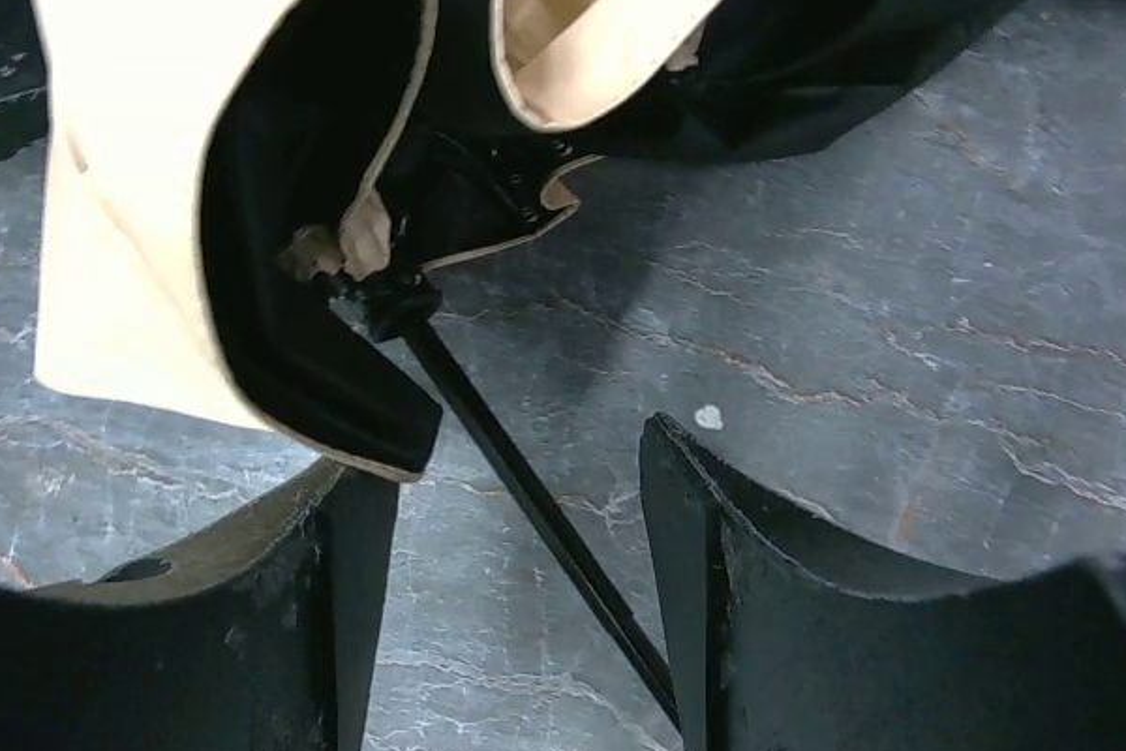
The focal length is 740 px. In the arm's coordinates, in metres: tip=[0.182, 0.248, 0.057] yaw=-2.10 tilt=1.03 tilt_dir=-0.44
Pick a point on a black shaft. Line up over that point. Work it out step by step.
Black shaft: pixel (492, 440)
Spot straight below the gripper: (544, 435)
Offset right in the image ≈ -0.013 m
Offset up in the image ≈ -0.001 m
Image right, in the arm's axes = (cos(yaw), sin(yaw)) = (cos(-2.10), sin(-2.10)) = (-0.505, -0.863)
Image up, in the arm's axes = (-sin(yaw), cos(yaw)) = (0.863, -0.505)
Move = offset right × image right + offset up × image up = -0.013 × (-0.505, -0.863) + (-0.001) × (0.863, -0.505) = (0.006, 0.012) m
New position = tip + move = (0.182, 0.248) + (0.006, 0.012) = (0.188, 0.260) m
Distance to move = √(0.006² + 0.012²) = 0.013 m
Lined up before moving (within 0.02 m)? 0.013 < 0.02, so yes
